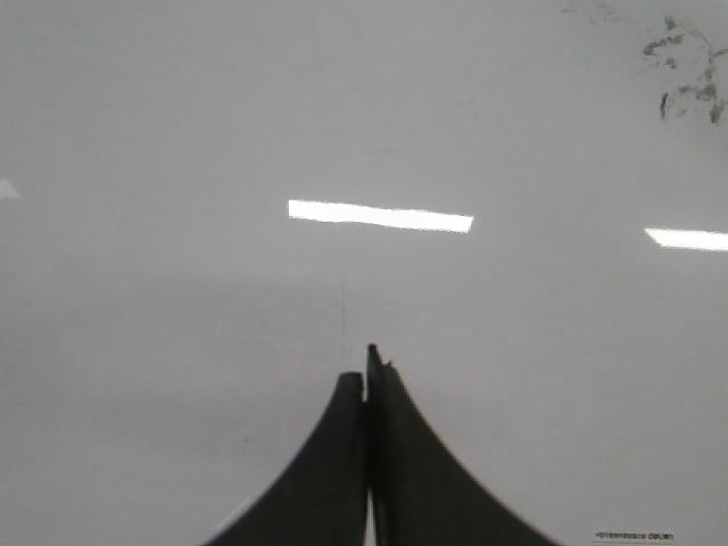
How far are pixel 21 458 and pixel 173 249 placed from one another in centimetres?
14.6

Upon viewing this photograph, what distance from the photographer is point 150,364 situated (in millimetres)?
314

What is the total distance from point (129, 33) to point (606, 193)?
282mm

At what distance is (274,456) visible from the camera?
316 millimetres

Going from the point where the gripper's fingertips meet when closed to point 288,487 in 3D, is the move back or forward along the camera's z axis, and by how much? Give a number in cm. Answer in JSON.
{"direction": "back", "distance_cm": 4.3}

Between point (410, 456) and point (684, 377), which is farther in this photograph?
point (684, 377)

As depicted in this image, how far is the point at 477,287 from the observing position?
0.319 m

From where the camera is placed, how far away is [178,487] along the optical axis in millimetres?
320

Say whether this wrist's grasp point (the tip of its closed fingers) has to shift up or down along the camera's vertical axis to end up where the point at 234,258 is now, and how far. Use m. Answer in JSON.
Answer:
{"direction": "up", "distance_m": 0.033}

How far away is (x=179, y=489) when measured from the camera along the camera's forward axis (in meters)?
0.321

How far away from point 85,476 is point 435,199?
252mm

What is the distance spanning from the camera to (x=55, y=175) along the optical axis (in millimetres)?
310

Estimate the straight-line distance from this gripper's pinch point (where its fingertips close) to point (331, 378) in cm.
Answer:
20.3

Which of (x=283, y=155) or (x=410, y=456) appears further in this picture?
(x=283, y=155)

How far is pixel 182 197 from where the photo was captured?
1.022ft

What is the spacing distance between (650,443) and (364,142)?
237 millimetres

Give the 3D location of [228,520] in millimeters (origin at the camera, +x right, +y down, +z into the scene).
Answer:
(-74, 146, 317)

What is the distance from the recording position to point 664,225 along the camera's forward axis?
0.327m

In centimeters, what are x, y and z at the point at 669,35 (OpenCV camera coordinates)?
(17.9, -13.0, 32.8)

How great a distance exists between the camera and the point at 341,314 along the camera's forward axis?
0.315 m

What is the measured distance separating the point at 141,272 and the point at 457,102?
20.1cm

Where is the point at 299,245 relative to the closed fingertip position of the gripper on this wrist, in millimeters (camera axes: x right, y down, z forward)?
(-37, -40, 198)

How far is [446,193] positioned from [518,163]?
4.5 centimetres

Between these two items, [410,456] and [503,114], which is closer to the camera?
[410,456]

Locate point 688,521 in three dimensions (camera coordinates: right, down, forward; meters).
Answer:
(0.189, 0.151, 0.325)
